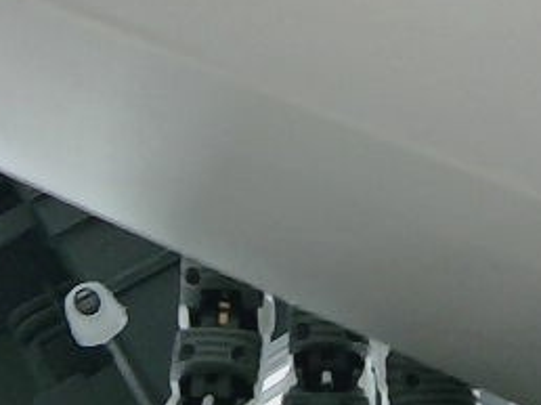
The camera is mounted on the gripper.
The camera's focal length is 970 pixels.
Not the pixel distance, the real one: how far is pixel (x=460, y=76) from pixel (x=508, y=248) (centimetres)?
roughly 2.1 cm

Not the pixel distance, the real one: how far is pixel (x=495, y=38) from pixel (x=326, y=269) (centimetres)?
roughly 3.8 cm

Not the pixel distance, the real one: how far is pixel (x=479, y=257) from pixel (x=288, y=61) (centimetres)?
roughly 3.2 cm

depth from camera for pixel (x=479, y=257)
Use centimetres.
roughly 11.3 cm

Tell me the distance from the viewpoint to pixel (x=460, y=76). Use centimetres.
roughly 10.7 cm

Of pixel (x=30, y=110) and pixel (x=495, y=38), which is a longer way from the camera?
pixel (x=30, y=110)

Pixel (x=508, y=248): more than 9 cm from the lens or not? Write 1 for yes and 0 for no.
1

